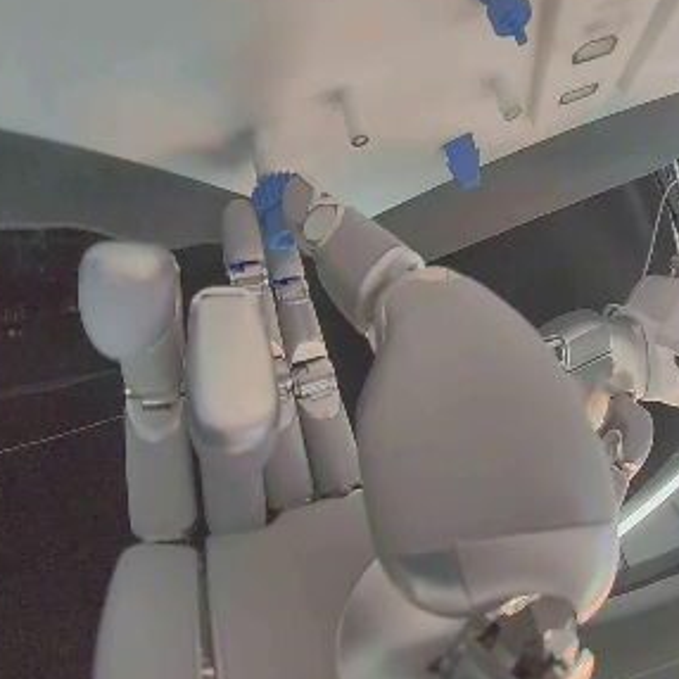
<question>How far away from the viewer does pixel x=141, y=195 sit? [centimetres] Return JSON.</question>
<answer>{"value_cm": 13.4}</answer>
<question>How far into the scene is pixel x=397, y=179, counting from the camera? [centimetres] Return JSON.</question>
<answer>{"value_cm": 21.3}</answer>
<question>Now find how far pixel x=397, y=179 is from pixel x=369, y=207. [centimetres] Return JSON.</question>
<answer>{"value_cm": 4.3}</answer>
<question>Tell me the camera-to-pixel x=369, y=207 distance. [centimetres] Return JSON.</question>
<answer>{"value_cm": 25.2}</answer>
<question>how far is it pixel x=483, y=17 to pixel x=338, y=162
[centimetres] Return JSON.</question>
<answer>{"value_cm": 10.0}</answer>
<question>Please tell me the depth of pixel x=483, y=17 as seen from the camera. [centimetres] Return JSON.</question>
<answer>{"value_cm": 8.3}</answer>
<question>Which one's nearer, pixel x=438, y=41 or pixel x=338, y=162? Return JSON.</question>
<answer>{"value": "pixel x=438, y=41"}</answer>
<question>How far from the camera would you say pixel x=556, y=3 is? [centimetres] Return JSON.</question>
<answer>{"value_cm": 6.9}</answer>
